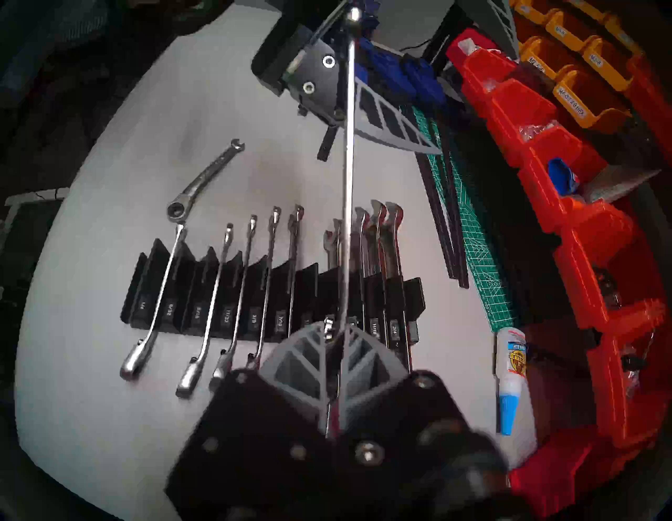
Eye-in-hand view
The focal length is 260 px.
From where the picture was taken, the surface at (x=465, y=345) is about 0.247 metres away.
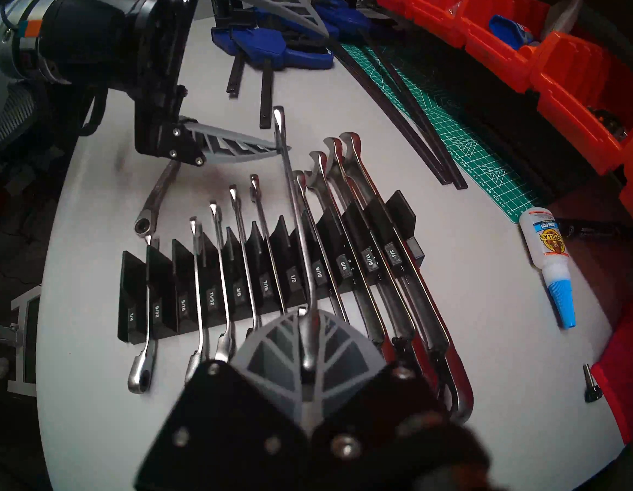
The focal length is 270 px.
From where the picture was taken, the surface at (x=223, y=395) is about 0.065 metres away.
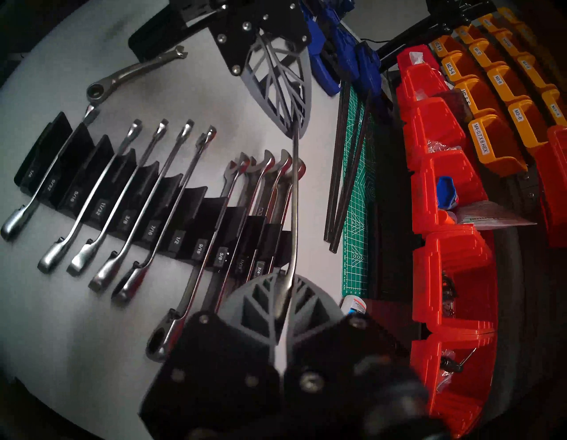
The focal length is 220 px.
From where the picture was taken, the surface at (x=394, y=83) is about 0.593 metres away.
